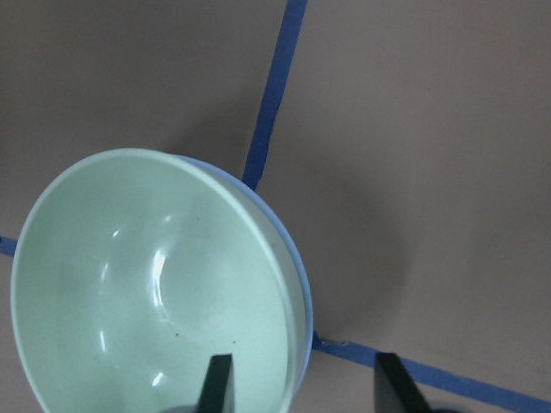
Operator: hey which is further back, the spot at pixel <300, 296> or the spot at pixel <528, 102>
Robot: The farther one is the spot at pixel <528, 102>.
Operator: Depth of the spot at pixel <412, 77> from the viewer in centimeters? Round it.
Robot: About 23 centimeters.
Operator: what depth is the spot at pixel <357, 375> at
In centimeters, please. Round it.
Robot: Depth: 24 centimeters.
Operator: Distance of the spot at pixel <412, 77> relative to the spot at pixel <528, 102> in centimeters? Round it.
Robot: Close to 5 centimeters.
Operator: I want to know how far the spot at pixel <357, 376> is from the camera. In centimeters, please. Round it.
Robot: About 24 centimeters.
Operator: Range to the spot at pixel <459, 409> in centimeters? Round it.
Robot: It's about 23 centimeters away.
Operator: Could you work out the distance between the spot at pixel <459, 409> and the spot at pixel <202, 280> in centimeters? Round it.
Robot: Best guess: 14 centimeters.
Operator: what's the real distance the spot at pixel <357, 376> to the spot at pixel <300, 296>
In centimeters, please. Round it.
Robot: ~8 centimeters
